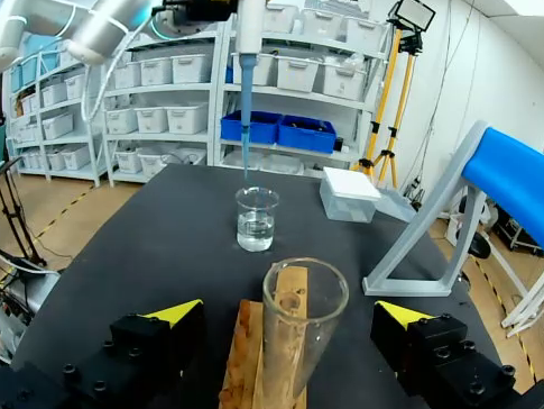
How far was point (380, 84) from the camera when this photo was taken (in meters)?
1.368

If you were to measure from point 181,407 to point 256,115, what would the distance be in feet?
7.197

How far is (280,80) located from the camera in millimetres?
1465

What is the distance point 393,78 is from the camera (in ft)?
5.855

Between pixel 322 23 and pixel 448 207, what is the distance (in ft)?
7.865

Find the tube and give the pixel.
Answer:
(304,329)

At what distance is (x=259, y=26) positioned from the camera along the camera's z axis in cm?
18.2

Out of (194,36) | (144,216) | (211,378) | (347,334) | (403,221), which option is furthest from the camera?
(194,36)

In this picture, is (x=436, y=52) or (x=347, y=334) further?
(x=436, y=52)

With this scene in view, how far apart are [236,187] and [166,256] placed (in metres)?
0.266

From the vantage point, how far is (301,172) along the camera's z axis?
73.57 inches

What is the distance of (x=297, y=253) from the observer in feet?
1.231

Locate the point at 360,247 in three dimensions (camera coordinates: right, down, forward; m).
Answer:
(0.159, 0.077, 0.400)

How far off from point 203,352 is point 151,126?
6.579ft

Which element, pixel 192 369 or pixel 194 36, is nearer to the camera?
pixel 192 369

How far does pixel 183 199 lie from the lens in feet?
1.605

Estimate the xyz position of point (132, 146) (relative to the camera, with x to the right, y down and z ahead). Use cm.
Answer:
(-149.3, -63.5, 217.2)

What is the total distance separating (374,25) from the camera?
1199 millimetres
